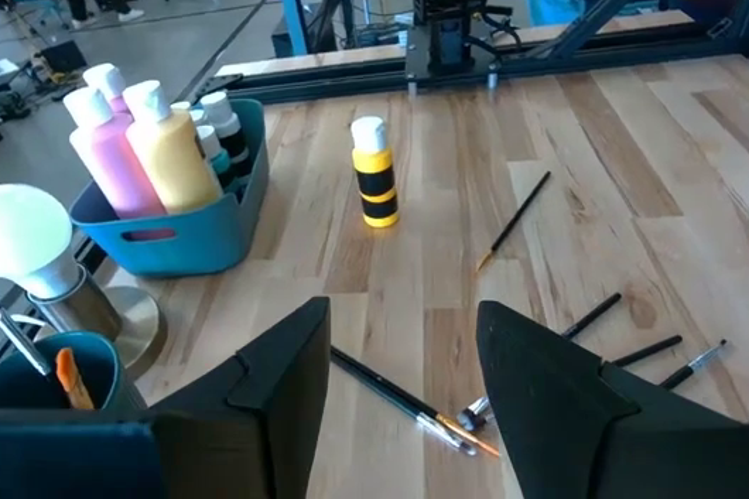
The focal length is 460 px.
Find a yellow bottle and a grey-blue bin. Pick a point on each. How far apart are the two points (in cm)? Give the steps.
Yellow bottle: pixel (160, 133), depth ≈ 33.6 cm
Grey-blue bin: pixel (208, 246), depth ≈ 38.9 cm
Offset across the image ≈ 8.5 cm
Depth offset = 38.9 - 33.6 = 5.3 cm
Total distance = sqrt(offset across the image^2 + depth offset^2) = sqrt(8.5^2 + 5.3^2) = 10.0 cm
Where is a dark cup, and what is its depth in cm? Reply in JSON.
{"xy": [13, 386], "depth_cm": 23.2}
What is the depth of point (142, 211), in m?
0.38
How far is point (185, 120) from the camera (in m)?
0.35
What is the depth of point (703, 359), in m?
0.28
